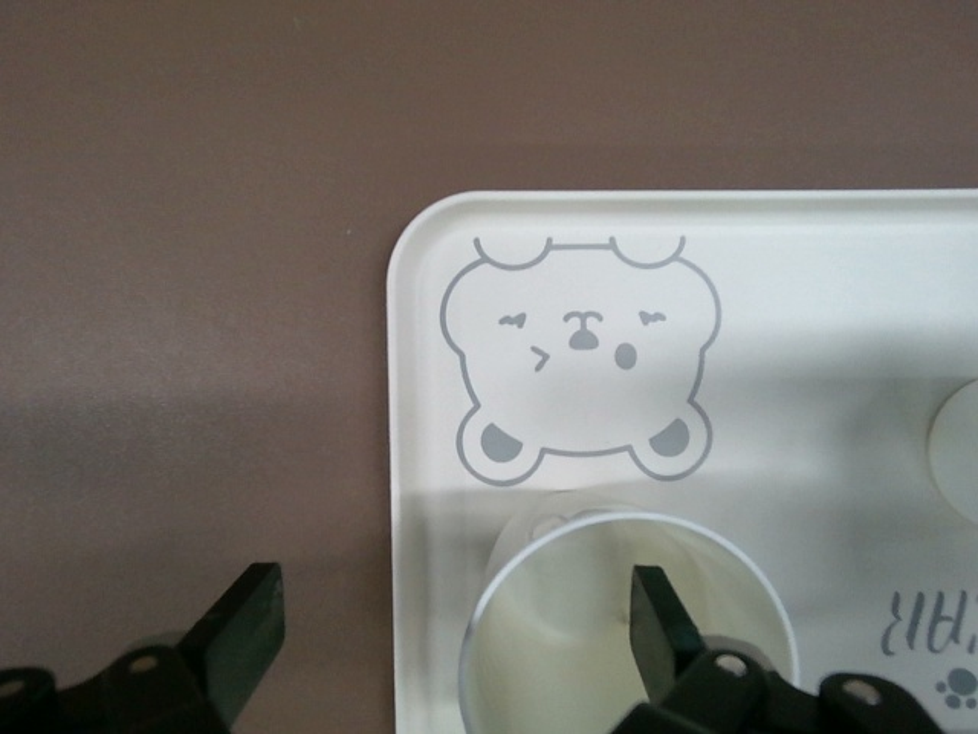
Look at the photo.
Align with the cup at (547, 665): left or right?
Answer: right
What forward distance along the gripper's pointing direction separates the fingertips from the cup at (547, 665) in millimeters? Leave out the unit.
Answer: 36
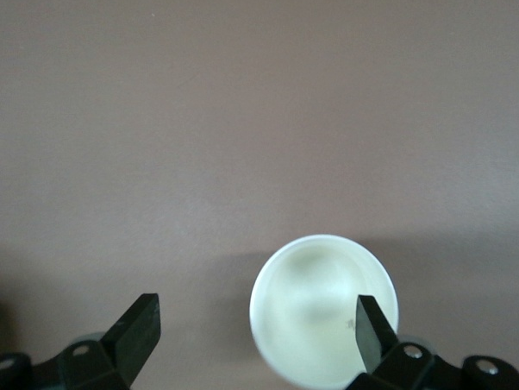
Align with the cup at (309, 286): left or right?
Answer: right
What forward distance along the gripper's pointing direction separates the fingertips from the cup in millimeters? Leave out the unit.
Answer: 52
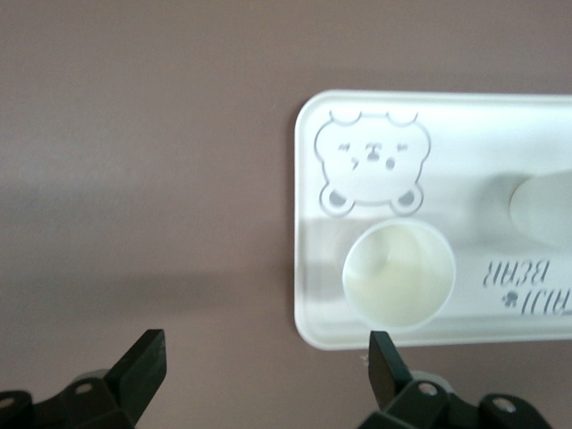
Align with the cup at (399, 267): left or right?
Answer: right
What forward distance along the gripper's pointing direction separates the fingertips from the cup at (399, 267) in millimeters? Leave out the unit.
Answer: 147
